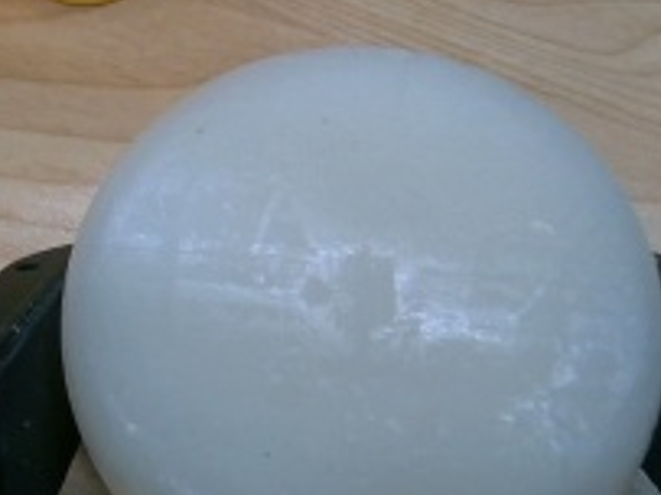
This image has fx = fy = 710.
Find the real distance, not the image one, between the point at (652,216) and the point at (617,30). Report lengths in inches. Return JSON. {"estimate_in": 1.6}
Tell me the distance from the viewpoint to the point at (470,92). Report lengths in inches. Return JSON. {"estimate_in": 3.2}
Under 2 in from the camera, the point at (372,284)? Return JSON. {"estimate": false}
Depth of the point at (652,216) from the viewer, in inches? Return JSON. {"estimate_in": 4.7}
